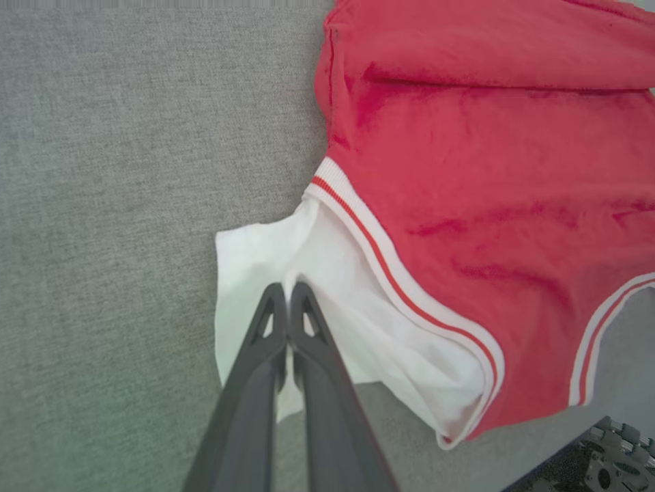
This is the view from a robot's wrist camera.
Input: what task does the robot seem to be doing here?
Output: It seems to be handling laundry, with the gripper holding or about to grab a piece of white fabric by a red garment.
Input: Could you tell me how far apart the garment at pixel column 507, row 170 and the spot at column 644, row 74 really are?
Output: 18 cm
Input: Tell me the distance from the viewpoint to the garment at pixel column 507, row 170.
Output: 19 cm
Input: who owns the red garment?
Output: Can't tell who owns it from the photo.
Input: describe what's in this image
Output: A gripper is at a piece of white fabric that sticks out from a red garment with white-and-red striped trim, on a grey surface with some dark hardware in the bottom right corner.
